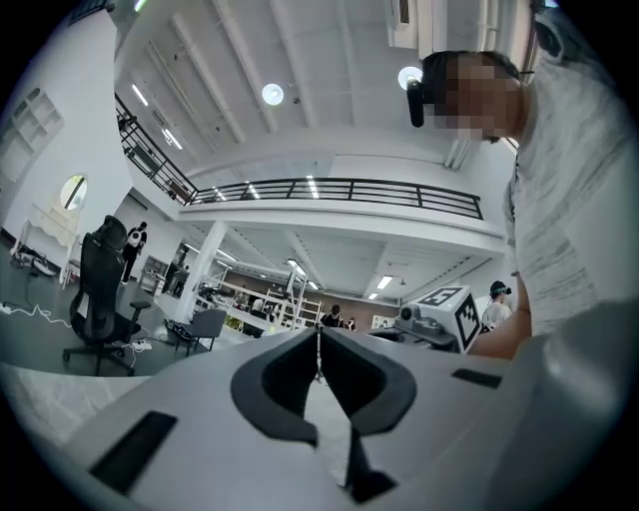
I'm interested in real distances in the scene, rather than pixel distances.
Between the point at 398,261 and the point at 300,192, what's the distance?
Roughly 274.7 centimetres.
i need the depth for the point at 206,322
Estimated at 147.3 centimetres.
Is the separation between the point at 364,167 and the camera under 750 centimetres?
yes
